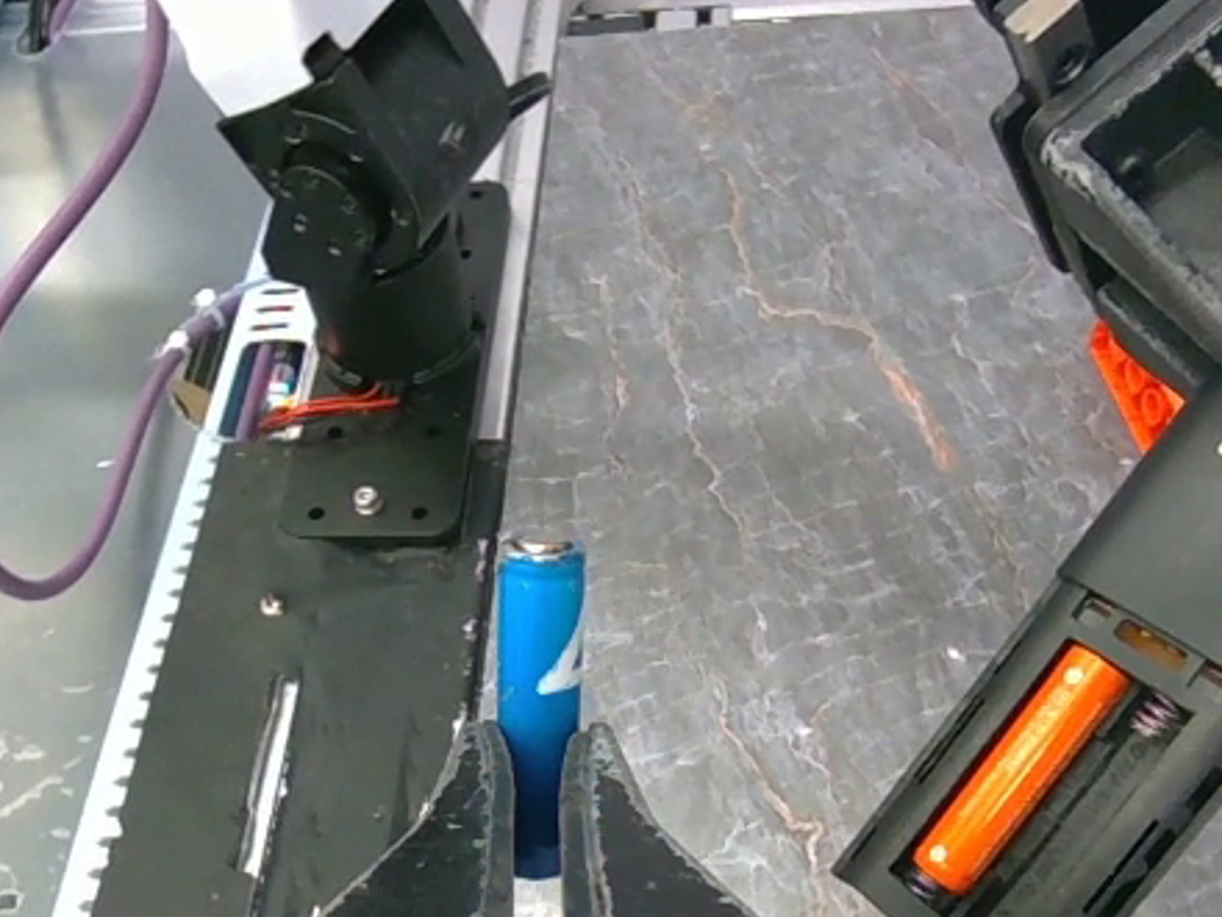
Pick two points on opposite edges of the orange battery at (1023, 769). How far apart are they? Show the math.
True span ≈ 4.2 cm
Opposite edges: (937, 883), (1105, 662)
Apparent span = sqrt((1105 - 937)^2 + (883 - 662)^2) = 278 px
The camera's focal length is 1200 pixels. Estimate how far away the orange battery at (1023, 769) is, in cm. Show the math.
Distance from the camera = focal length * true span / apparent span = 1200 * 4.2 / 278 = 18.1 cm
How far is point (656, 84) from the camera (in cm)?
58.7
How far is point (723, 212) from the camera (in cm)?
53.2
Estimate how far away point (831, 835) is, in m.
0.374
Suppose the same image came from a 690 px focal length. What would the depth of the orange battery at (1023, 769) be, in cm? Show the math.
Distance from the camera = focal length * true span / apparent span = 690 * 4.2 / 278 = 10.4 cm
